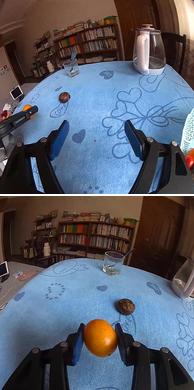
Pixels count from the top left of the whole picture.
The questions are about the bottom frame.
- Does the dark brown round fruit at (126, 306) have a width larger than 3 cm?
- Yes
